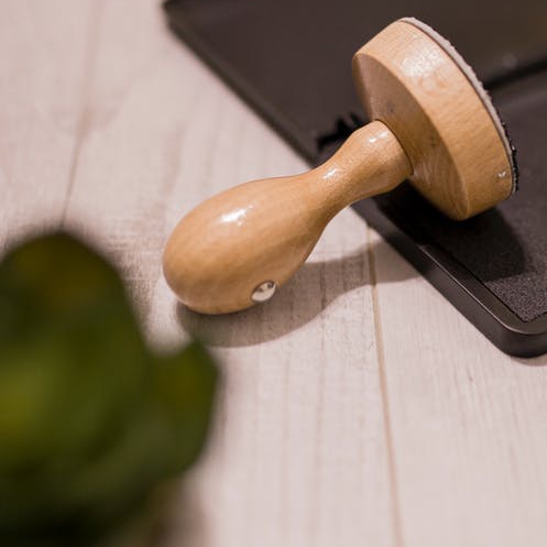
[INFO] longest extent of the wooden rubber stamp: 3 inches.
[INFO] the wooden rubber stamp distance from viewpoint: 18 inches.
[INFO] 3D dist the wooden stamp handle near (275, 223) to the wooden rubber stamp near (370, 162): 1 inch.
